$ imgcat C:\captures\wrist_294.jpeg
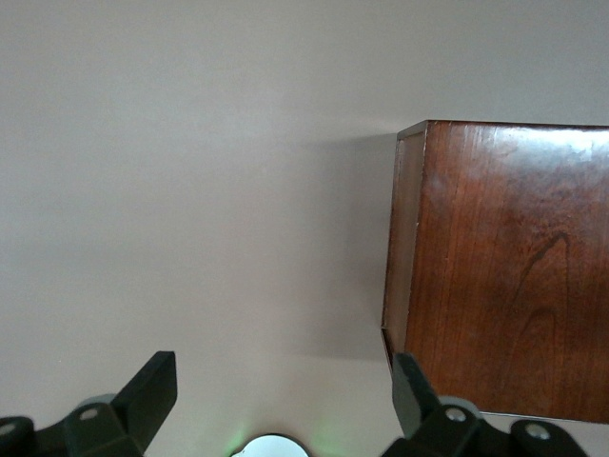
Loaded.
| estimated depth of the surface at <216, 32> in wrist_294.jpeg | 591 millimeters |
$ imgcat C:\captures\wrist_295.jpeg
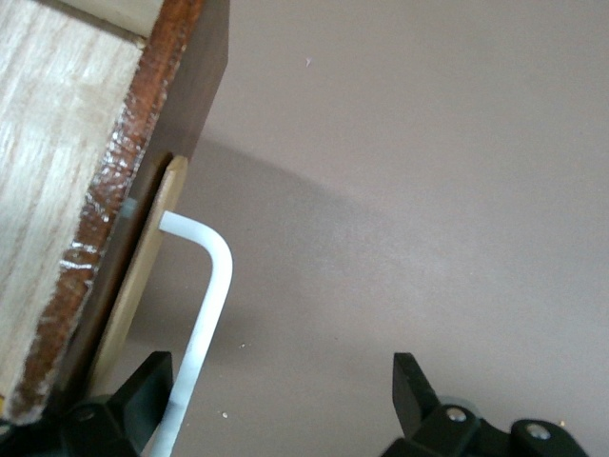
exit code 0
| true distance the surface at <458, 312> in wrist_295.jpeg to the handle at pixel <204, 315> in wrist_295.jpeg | 256 millimeters |
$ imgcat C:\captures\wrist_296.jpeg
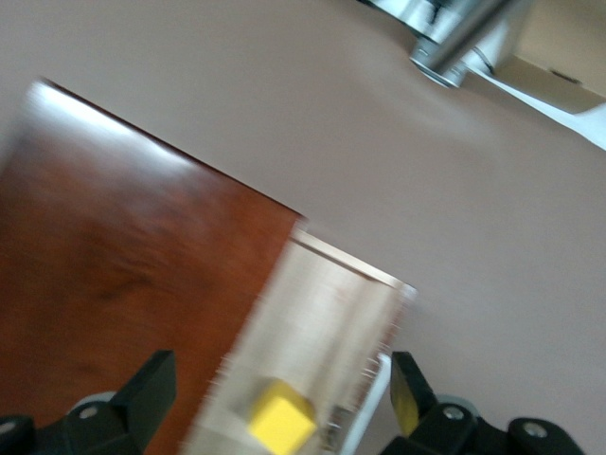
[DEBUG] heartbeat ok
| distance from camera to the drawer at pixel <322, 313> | 425 millimeters |
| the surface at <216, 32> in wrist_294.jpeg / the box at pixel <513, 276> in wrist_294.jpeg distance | 560 millimeters |
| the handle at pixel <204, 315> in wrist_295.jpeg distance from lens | 136 millimeters |
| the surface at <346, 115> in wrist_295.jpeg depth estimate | 308 millimeters |
